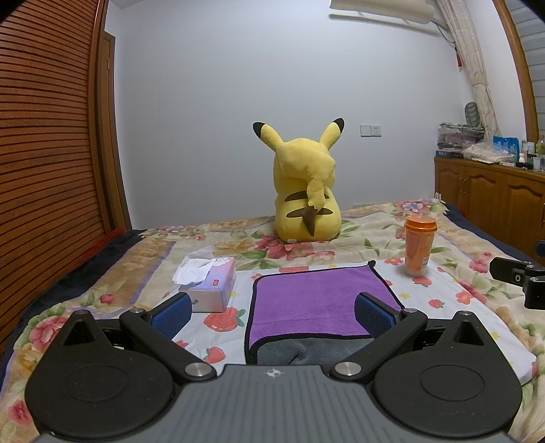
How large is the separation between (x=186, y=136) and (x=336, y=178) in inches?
45.13

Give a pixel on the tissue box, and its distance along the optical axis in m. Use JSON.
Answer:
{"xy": [213, 285], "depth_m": 0.472}

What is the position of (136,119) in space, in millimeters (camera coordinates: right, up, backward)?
(-1084, 905, -1604)

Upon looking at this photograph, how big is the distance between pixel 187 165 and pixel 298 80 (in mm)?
1024

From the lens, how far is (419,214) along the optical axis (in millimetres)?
1005

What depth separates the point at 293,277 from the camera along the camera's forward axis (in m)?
0.589

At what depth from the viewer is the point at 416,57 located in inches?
57.05

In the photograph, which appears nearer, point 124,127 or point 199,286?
point 199,286

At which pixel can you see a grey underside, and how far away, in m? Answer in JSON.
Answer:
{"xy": [307, 353], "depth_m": 0.329}

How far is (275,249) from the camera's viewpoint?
796mm

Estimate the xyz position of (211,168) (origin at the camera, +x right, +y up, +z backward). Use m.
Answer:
(-0.467, 0.489, -1.762)

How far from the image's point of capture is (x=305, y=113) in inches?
64.88

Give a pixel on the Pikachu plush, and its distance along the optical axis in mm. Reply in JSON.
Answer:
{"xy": [305, 191], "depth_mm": 823}

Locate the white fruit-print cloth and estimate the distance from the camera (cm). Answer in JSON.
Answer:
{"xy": [453, 307], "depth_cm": 39.4}

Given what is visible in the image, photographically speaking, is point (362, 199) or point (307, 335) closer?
point (307, 335)

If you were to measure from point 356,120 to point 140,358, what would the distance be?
1.939 m

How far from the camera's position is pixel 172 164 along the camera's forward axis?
1739 millimetres

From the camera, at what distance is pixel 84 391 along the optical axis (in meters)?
0.039

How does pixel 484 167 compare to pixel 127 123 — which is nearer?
pixel 484 167

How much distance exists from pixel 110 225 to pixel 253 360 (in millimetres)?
877

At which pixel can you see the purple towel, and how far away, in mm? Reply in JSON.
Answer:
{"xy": [320, 303], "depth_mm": 475}

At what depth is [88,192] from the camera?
73.7 cm
